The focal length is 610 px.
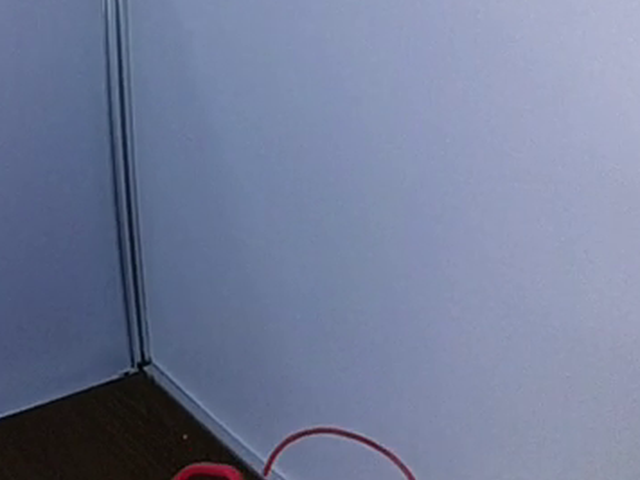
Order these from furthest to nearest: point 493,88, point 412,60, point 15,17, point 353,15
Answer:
point 15,17, point 353,15, point 412,60, point 493,88

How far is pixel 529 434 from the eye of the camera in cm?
50.7

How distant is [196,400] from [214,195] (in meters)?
0.369

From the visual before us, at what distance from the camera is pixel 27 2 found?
761 millimetres

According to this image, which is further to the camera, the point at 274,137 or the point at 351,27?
the point at 274,137

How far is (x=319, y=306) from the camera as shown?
0.681 m

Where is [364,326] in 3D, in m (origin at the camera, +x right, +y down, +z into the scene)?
(0.047, 0.090, 0.635)

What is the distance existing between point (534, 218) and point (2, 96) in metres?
0.726

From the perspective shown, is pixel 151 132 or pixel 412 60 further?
pixel 151 132

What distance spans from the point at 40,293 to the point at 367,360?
57.1 centimetres

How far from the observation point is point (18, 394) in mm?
931

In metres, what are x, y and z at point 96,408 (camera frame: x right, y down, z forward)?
(-0.355, 0.276, 0.912)

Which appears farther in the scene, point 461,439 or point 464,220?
point 461,439

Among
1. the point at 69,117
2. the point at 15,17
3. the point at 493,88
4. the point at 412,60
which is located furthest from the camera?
the point at 69,117

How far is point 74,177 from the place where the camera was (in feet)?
2.953

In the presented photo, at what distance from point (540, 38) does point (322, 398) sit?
0.475 metres

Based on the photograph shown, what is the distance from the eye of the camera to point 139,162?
0.921 m

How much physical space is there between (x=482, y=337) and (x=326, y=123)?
25.9cm

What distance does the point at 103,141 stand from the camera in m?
0.918

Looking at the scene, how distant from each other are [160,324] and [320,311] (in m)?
0.419

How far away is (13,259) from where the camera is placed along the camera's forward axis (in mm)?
865

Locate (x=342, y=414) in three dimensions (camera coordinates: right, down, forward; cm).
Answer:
(2.9, 20.3, 69.5)

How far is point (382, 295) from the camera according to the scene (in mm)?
606
